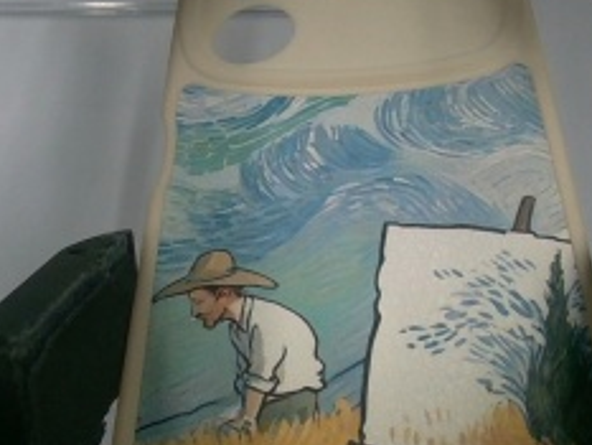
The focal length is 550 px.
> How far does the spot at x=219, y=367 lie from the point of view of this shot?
Approximately 7.7 centimeters.
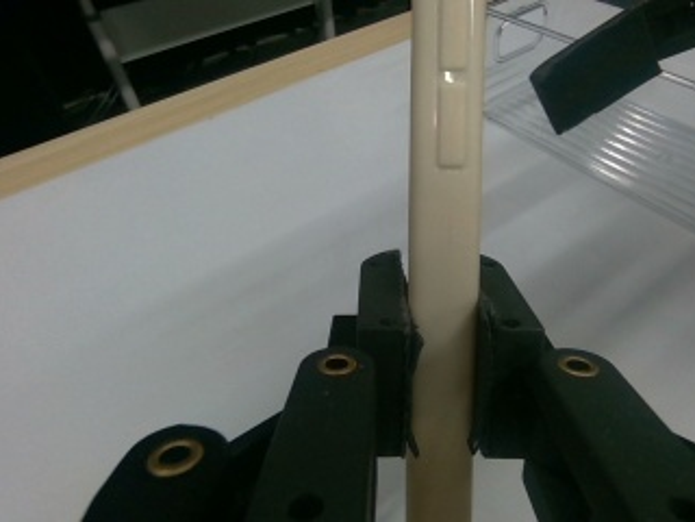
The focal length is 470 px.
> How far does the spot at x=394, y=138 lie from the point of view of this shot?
Approximately 32.6 centimeters.
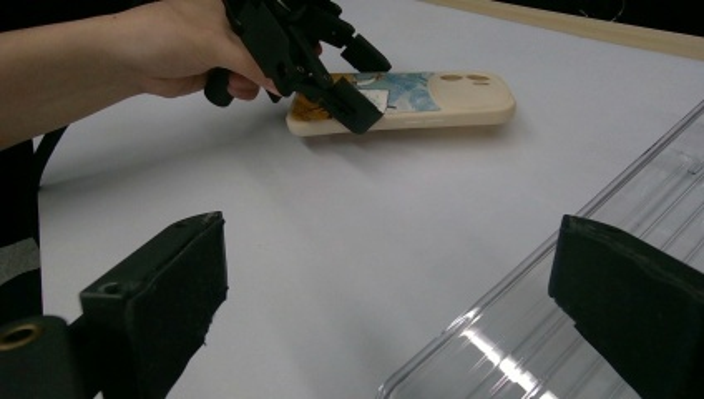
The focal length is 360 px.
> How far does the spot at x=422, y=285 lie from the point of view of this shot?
Approximately 19.3 centimeters.
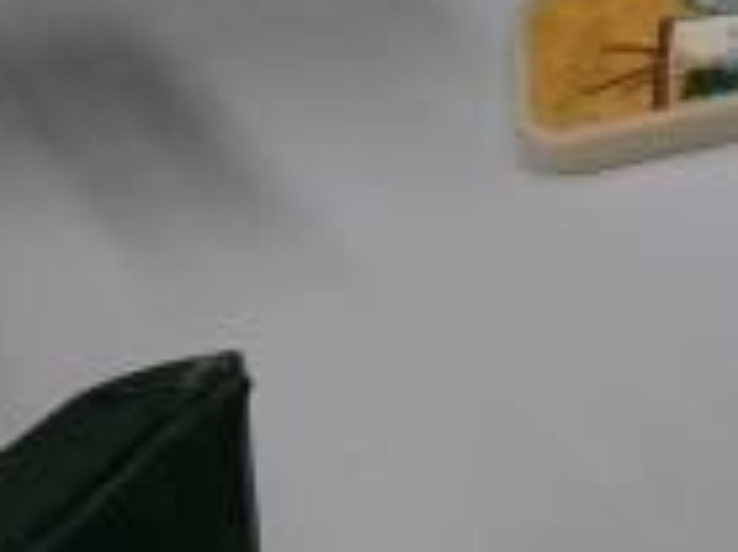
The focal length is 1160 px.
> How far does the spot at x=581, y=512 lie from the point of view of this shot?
Approximately 21.1 centimeters.
